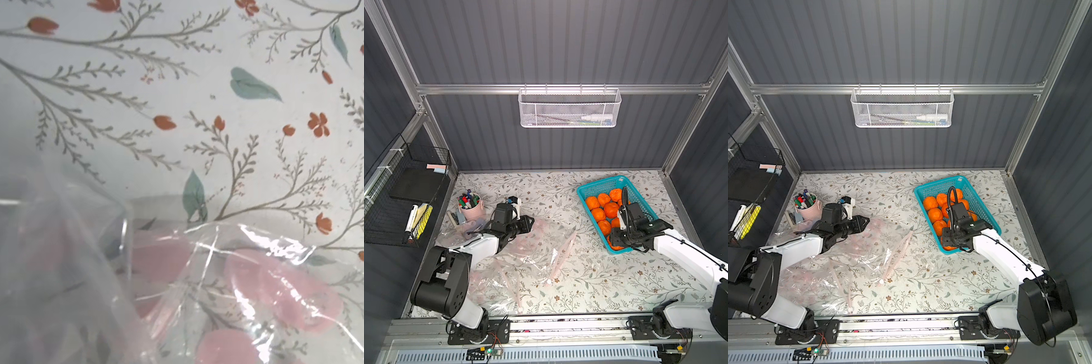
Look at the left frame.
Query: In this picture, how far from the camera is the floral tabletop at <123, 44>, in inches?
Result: Approx. 8.1 inches.
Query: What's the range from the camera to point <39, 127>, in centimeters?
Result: Approx. 18.4 centimeters.
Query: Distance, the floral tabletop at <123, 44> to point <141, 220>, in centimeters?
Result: Approx. 8.3 centimeters.
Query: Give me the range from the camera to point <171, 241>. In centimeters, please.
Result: Approx. 17.9 centimeters.
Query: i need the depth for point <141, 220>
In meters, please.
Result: Approx. 0.179 meters.
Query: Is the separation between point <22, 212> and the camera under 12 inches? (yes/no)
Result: Yes.
